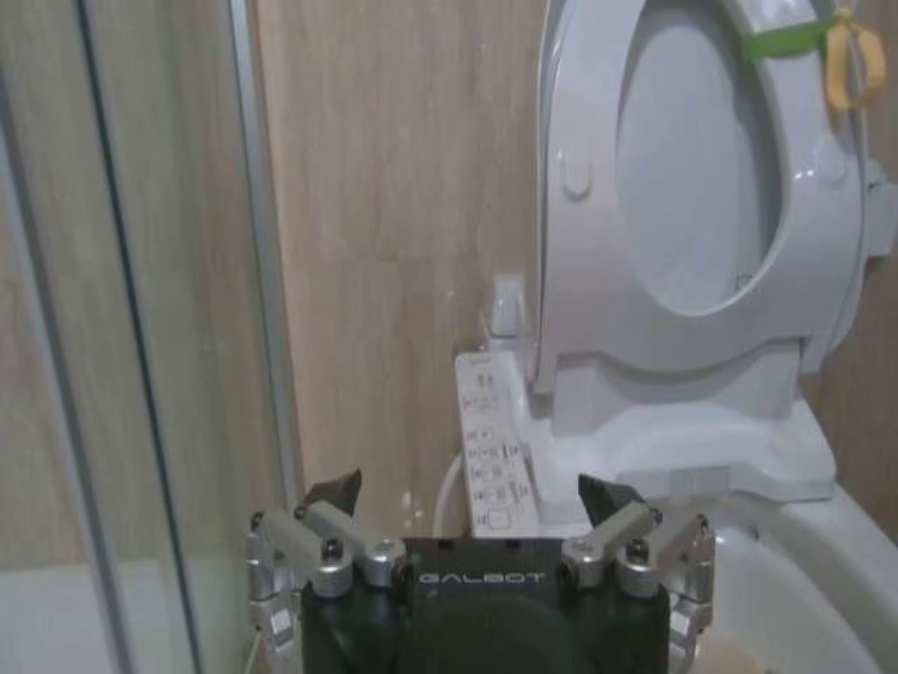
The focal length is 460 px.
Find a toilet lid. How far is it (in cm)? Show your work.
Pixel: (699, 209)
Edge pixels: (540, 195), (860, 195)
Span in pixels = 860 - 540 = 320 px
True span ≈ 37.7 cm
Distance from the camera = focal length × true span / span in pixels = 460 × 37.7 / 320 = 54.2 cm
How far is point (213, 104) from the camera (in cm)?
69.1
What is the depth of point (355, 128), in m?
0.797
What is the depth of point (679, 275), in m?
0.584
